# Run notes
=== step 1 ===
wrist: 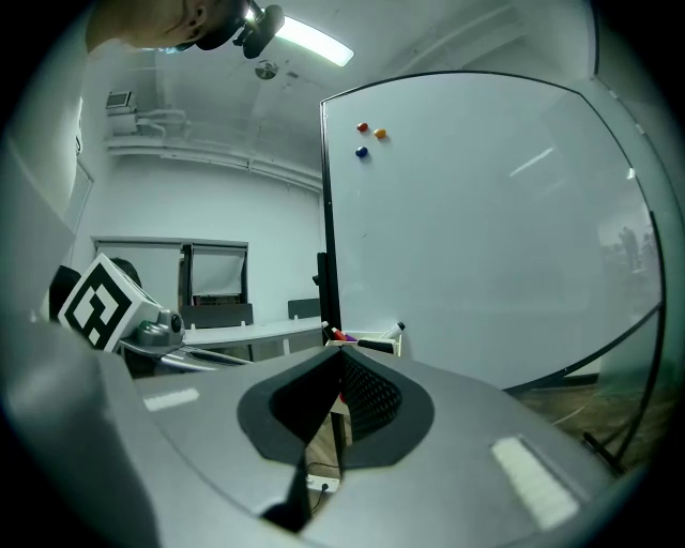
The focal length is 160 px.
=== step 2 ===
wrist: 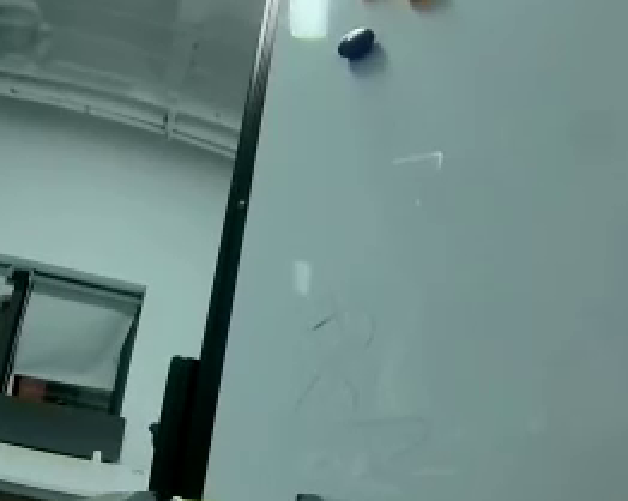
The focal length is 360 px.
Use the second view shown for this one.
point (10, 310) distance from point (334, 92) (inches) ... 93.8
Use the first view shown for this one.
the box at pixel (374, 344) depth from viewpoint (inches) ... 8.3
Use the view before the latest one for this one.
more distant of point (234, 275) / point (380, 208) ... point (234, 275)
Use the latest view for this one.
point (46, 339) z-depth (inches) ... 70.4
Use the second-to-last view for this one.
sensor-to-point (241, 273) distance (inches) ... 80.1
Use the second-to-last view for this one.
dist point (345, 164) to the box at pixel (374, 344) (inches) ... 15.3
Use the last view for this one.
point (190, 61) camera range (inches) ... 92.3
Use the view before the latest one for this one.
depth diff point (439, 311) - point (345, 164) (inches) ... -4.2
